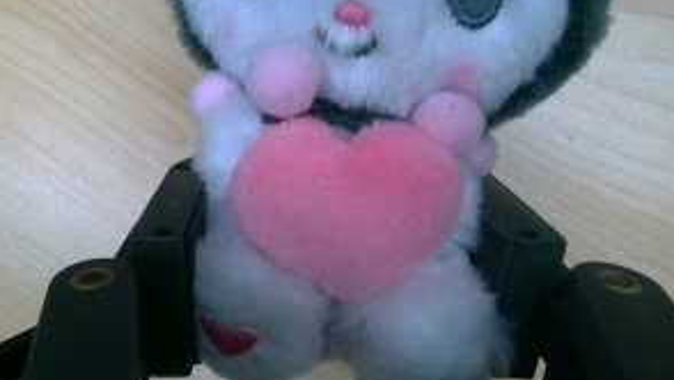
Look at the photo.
Input: How far is the point at [104, 202] from where the picture was taken (centimeters)? Number only.
Output: 18.7
Input: Compared to the point at [523, 296], how much farther from the lens is the point at [672, 85] (centimeters)? Number only.
Output: 11.0
Input: What's the 3D distance the point at [388, 342] to the point at [523, 296] (centimeters)? Number only.
Output: 2.4
Input: Which one is deeper in the image, the point at [198, 335] or the point at [85, 140]?
Output: point at [85, 140]
Input: Is the separation between the point at [388, 342] and the camera under 5 centimetres? (Y/N)
Output: N
